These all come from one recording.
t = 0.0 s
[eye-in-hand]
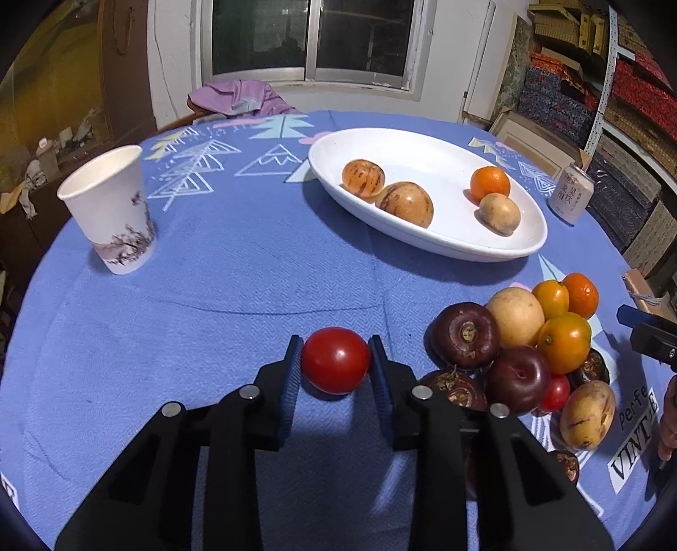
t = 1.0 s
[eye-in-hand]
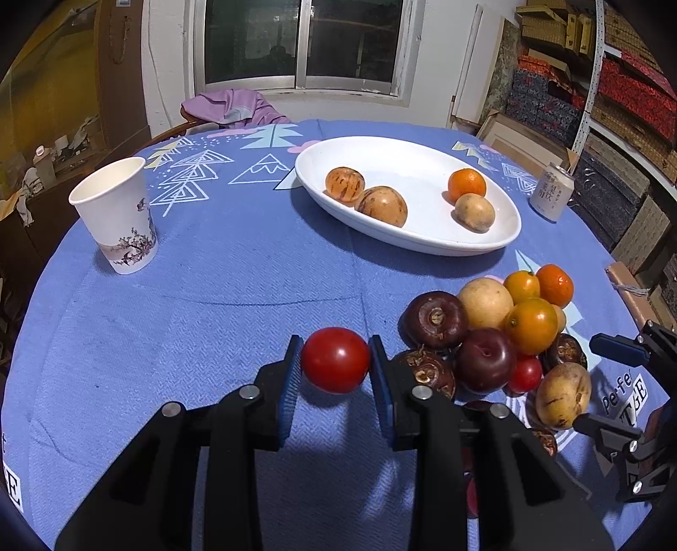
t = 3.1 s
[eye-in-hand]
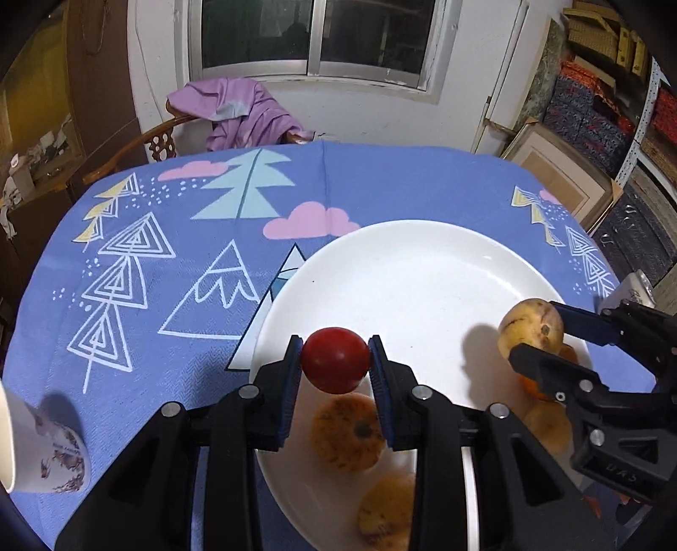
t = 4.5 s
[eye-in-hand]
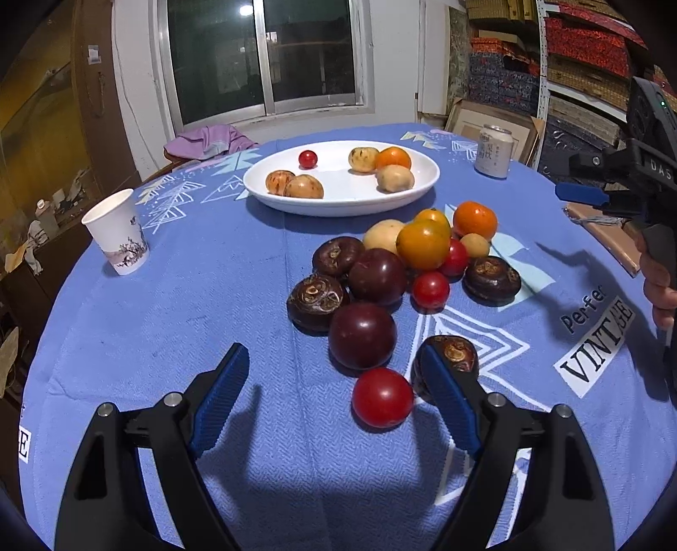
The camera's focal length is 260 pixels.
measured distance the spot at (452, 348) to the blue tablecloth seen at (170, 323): 0.20 m
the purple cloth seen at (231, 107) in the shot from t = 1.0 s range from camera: 0.78 m
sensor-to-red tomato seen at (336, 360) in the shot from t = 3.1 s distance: 0.10 m
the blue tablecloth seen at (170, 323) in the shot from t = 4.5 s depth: 0.18 m
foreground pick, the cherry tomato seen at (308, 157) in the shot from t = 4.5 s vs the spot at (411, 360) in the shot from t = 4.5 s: The spot at (411, 360) in the shot from t = 4.5 s
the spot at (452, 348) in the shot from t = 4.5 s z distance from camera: 0.13 m
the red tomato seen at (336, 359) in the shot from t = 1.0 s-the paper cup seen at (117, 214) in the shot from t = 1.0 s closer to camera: The red tomato
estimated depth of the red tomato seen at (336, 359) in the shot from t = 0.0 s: 0.10 m
